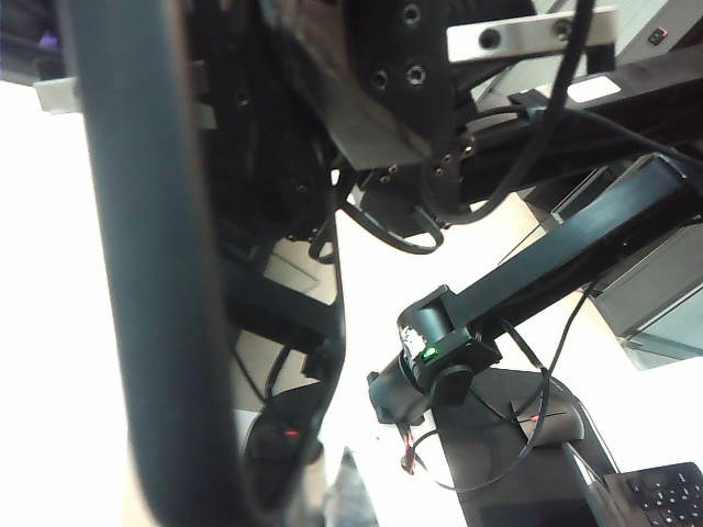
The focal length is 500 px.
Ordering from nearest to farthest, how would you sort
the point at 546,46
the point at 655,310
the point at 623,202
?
the point at 546,46, the point at 623,202, the point at 655,310

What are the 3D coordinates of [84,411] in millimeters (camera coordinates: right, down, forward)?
(-195, 103, 352)

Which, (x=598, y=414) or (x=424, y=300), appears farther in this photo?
(x=598, y=414)

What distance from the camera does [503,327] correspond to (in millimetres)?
430

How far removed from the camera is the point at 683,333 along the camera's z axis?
11.032 ft

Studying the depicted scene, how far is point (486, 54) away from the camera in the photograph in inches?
5.46

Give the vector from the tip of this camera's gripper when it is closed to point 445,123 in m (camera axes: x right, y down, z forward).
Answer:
(0.032, -0.075, 0.038)

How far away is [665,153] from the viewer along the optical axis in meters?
0.299

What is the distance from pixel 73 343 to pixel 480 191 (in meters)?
0.320

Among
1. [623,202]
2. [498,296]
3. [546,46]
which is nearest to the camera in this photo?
[546,46]

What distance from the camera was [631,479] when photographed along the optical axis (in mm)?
613

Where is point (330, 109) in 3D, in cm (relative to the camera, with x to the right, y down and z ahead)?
(-0.8, -3.9, 12.5)

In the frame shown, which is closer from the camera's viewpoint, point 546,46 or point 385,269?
point 546,46

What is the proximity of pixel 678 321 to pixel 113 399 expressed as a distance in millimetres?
3651

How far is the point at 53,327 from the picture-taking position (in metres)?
0.382

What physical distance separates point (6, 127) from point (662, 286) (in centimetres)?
342.8

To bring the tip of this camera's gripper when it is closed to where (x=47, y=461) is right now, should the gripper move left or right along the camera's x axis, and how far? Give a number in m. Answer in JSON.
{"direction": "left", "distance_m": 0.191}

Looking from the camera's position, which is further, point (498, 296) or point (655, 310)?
point (655, 310)

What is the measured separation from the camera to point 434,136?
13.5cm

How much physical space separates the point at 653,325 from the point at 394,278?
314.3 centimetres

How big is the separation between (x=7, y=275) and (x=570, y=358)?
2575 mm

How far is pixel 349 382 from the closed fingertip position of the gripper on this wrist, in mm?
430

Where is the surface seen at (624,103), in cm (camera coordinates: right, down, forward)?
(14.7, -9.0, 28.0)

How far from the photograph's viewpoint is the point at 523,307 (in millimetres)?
415

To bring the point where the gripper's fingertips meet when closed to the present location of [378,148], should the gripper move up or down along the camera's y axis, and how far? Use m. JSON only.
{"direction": "up", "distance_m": 0.070}

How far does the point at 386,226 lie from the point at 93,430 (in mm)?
251

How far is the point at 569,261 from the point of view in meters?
0.382
